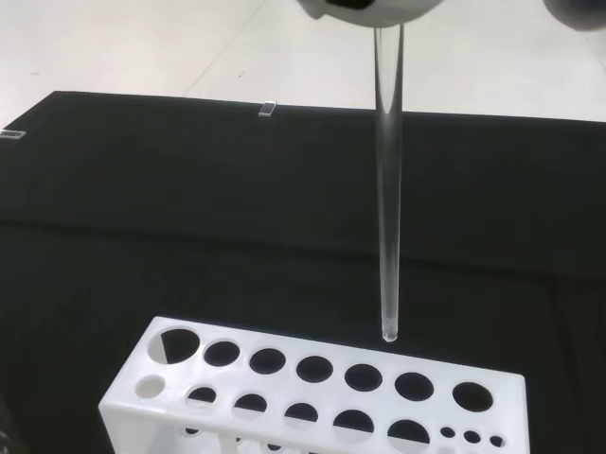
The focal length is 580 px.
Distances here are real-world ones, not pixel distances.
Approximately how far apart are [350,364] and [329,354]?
1.5 cm

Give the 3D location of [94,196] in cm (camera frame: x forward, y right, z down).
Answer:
(65.8, -24.0, -3.6)

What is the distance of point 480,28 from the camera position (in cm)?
317.5

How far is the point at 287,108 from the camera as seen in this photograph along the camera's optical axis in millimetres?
848

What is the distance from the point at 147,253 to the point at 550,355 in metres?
0.373

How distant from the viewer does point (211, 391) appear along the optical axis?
1.081 ft

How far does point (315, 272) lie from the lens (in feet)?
1.778

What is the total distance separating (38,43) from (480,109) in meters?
2.130

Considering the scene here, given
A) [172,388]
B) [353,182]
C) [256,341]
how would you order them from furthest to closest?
[353,182] → [256,341] → [172,388]

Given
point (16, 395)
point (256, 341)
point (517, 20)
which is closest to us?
point (256, 341)

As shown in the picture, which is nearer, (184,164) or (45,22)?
(184,164)

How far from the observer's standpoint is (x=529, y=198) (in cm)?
64.1

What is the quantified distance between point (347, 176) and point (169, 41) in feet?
9.249

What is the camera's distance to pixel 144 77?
8.859 ft

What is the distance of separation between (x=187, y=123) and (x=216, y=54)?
234.9 centimetres

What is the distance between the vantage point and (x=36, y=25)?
9.914ft

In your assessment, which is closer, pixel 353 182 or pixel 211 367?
pixel 211 367

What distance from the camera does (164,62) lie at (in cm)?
292.7

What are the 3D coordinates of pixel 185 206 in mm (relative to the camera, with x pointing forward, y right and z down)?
(638, -133, -23)

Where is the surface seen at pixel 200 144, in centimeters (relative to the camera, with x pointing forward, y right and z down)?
(75.8, -13.8, -11.0)

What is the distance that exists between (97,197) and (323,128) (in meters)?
0.310

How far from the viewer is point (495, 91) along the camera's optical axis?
2.504 m

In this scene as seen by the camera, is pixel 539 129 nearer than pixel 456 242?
No
